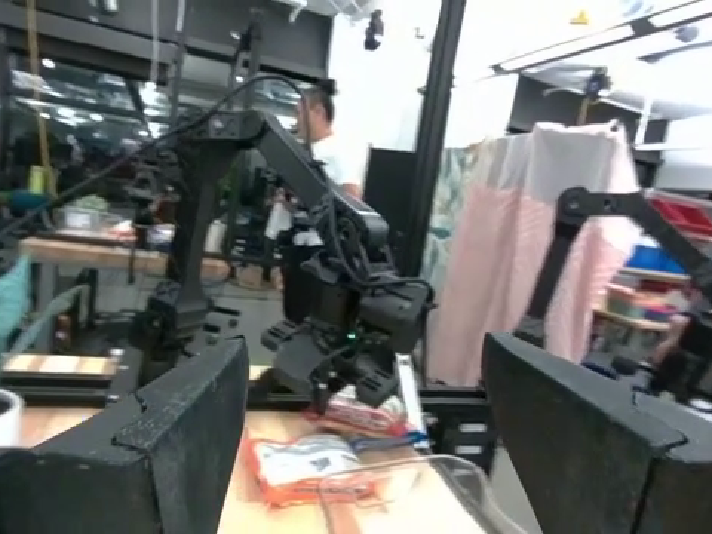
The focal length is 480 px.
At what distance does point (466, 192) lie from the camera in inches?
141.71

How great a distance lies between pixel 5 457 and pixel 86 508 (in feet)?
0.044

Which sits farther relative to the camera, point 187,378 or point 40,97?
point 40,97

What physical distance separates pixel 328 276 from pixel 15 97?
4001 mm

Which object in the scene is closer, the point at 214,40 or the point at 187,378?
the point at 187,378

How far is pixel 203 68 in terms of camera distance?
3478 millimetres

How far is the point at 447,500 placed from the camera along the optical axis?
0.615 metres

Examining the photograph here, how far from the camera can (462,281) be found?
3472mm

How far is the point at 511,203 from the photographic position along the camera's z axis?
10.088 ft

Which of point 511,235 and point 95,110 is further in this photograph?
point 95,110

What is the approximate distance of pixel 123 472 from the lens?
5.1 cm

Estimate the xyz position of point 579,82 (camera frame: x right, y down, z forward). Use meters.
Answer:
(2.405, -1.999, 5.340)

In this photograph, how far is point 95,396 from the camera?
66.2 centimetres

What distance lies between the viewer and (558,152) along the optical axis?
277.5 centimetres

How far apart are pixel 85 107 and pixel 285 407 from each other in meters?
3.665

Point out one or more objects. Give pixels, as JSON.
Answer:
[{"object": "person", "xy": [327, 126]}]

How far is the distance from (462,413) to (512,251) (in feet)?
7.348

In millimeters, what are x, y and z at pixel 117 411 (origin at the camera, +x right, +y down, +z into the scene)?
(-34, 21, 66)
